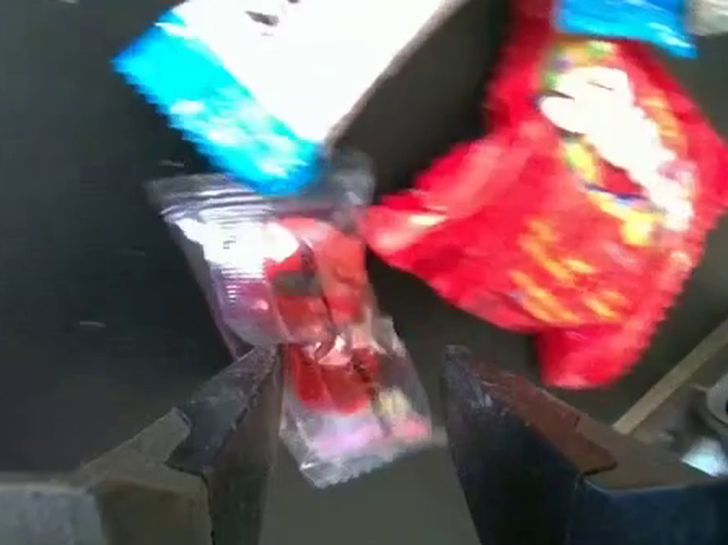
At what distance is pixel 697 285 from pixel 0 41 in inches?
6.56

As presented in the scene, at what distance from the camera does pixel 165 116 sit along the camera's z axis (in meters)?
0.089

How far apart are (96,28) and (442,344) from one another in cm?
9.3

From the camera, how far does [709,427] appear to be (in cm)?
14.9

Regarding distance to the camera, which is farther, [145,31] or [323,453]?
[323,453]

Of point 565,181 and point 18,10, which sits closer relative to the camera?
point 18,10

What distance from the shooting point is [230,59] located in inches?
3.11

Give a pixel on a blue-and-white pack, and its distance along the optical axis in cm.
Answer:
[259, 74], 8.0 cm

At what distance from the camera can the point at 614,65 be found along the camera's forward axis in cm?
9.8

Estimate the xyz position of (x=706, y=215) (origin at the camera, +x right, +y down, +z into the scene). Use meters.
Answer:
(0.076, -0.013, 0.124)

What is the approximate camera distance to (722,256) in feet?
0.485

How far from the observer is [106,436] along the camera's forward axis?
0.102 m

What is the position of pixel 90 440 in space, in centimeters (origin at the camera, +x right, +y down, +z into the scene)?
(-5.5, 3.4, 10.1)

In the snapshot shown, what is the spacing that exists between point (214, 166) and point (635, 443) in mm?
78

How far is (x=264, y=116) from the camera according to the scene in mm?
82

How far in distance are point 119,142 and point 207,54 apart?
23mm

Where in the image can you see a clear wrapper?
(311, 350)

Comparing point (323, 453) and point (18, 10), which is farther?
point (323, 453)

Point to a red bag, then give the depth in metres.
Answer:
[592,196], 0.102 metres

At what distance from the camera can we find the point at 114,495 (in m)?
0.033
